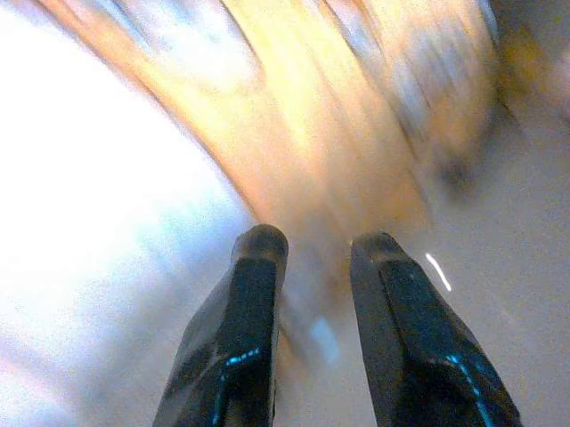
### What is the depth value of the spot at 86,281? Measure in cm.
21.3 cm

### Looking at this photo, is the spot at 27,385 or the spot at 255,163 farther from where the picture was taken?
the spot at 255,163

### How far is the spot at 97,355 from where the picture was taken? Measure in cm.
20.5 cm

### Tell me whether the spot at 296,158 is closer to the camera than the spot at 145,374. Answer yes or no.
no

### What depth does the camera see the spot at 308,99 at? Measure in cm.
34.9 cm

